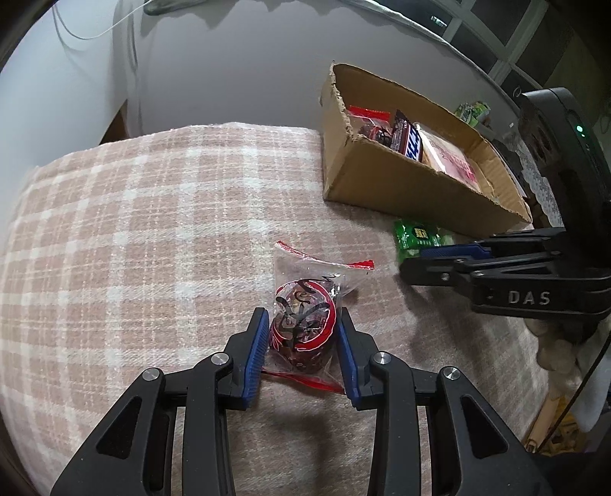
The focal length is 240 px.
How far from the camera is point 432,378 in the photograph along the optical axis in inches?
2.63

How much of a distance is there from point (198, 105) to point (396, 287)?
2.099ft

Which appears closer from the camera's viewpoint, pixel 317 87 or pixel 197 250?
pixel 197 250

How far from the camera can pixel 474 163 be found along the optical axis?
27.1 cm

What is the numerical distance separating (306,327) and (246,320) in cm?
4.4

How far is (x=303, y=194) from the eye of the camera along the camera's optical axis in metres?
0.174

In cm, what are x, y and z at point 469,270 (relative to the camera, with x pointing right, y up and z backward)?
(8.0, -0.8, -9.1)

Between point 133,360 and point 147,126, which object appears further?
point 147,126

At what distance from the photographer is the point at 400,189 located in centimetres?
15.5

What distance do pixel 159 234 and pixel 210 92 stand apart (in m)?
0.549

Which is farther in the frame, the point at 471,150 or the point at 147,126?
the point at 147,126

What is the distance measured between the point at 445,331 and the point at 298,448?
13.4 centimetres

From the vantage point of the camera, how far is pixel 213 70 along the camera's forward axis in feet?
1.362

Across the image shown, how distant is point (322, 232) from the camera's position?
0.534 ft

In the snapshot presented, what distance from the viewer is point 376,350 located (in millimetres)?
82

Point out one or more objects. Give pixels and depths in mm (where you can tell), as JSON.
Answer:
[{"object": "pink plaid cloth", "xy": [133, 228], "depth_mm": 128}, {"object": "dark red treat", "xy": [305, 324], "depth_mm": 96}, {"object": "red-sealed clear packet", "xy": [368, 122]}]

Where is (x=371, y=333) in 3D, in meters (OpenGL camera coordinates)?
(0.044, -0.050, -0.137)

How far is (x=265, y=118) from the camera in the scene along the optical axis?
0.599m
